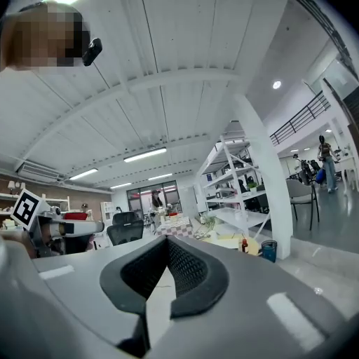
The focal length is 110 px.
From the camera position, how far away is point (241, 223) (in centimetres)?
151.8

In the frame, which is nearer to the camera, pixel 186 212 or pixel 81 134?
pixel 81 134

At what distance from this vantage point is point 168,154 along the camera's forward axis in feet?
11.948

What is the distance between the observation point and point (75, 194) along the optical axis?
3.353 m

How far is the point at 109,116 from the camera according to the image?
148.4cm

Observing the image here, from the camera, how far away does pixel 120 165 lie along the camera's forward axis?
135.11 inches

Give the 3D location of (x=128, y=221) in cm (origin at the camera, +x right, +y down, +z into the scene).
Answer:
(-68.3, 56.3, 125.9)

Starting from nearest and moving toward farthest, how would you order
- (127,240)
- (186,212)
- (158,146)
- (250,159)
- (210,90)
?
(127,240) → (210,90) → (158,146) → (186,212) → (250,159)

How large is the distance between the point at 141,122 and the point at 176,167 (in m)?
2.915

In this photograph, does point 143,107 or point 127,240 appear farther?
point 143,107

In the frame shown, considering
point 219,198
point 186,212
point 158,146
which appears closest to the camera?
point 219,198

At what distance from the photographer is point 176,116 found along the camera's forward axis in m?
2.042

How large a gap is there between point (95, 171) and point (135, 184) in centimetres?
234.6

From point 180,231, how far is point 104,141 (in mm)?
2526

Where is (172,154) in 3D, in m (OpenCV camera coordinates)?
(-0.256, -0.890, 3.716)

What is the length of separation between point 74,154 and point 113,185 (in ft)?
8.515

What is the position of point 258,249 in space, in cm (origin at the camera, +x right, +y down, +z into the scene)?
(58.8, 50.0, 60.0)

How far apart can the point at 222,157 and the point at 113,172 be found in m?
3.988

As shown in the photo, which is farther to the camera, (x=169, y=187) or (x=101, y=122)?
(x=169, y=187)

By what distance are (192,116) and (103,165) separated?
2.820 m

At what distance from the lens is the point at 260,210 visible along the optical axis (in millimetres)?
2169

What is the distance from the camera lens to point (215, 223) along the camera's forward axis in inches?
123.95

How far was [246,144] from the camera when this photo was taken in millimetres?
1635
